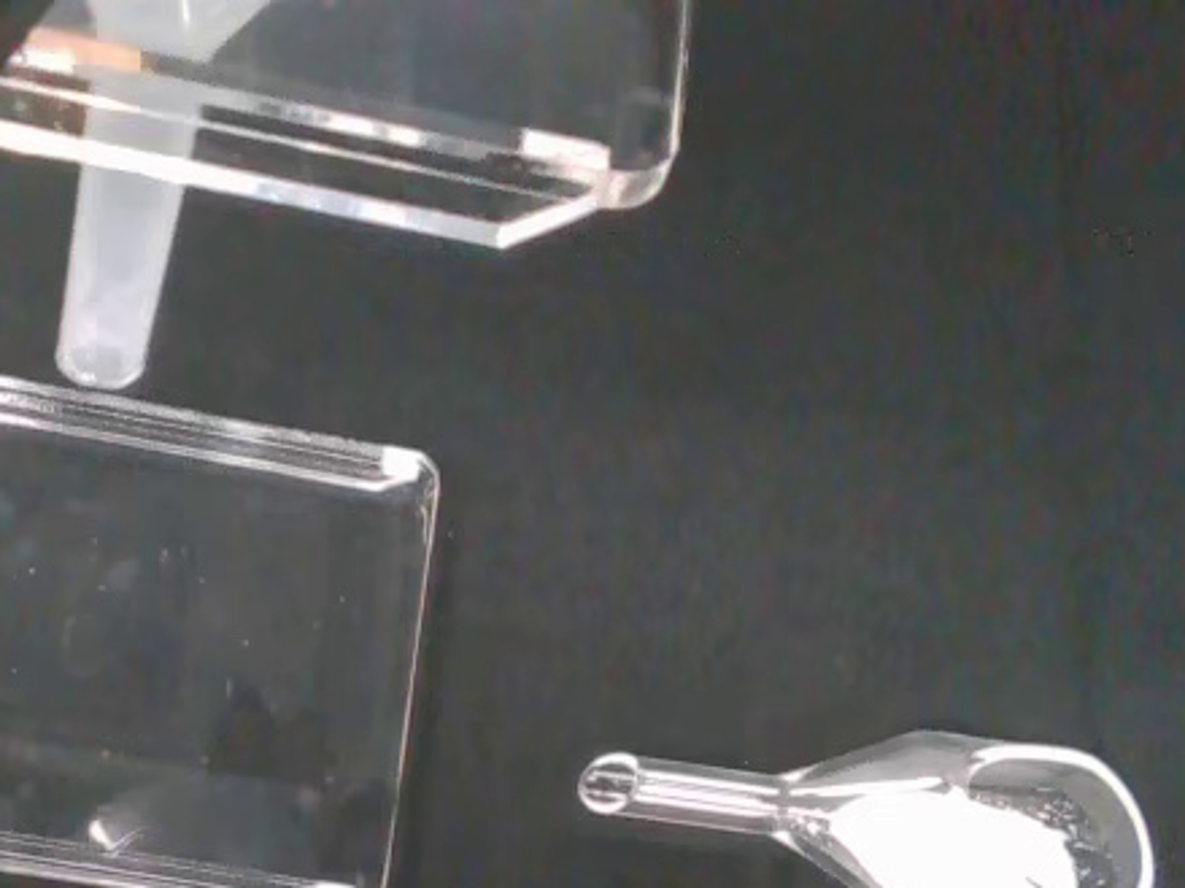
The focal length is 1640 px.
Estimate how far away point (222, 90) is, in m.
0.134
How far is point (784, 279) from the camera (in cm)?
36.8
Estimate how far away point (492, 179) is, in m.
0.135
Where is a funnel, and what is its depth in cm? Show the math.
Pixel: (967, 835)
Endpoints: (582, 785), (1150, 856)
Size in pixels = √((1150 − 582)² + (856 − 785)²) = 572 px
Actual size ≈ 10.5 cm
Depth = focal length × actual size / size in pixels = 1640 × 10.5 / 572 = 30.1 cm
